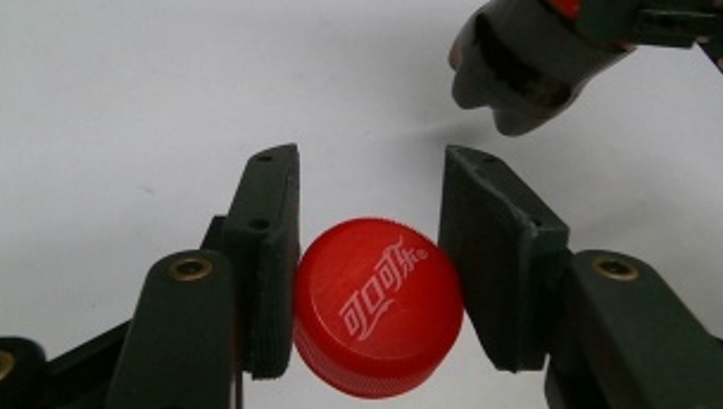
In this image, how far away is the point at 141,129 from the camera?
0.714 ft

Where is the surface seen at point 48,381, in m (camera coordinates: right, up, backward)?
(-0.039, -0.022, -0.062)

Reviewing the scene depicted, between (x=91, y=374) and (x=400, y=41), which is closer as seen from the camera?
(x=91, y=374)

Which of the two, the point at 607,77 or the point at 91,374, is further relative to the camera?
the point at 607,77

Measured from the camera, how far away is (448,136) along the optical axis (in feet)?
0.99

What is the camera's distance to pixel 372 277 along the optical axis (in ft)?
0.30

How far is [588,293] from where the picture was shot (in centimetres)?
7.1

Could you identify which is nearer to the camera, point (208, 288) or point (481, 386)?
point (208, 288)

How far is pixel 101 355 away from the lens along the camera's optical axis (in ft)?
0.23

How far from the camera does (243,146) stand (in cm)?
23.7

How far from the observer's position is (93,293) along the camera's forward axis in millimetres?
183

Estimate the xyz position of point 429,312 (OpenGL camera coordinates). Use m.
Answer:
(0.012, -0.019, -0.090)

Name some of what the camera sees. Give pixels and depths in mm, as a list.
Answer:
- red bottle cap [379, 305]: 89 mm

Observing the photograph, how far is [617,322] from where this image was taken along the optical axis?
0.07 metres

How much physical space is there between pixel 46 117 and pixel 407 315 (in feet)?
0.60

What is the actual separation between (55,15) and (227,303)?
0.22 m

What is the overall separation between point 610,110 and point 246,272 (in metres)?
0.38

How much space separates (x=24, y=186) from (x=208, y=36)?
0.11 meters
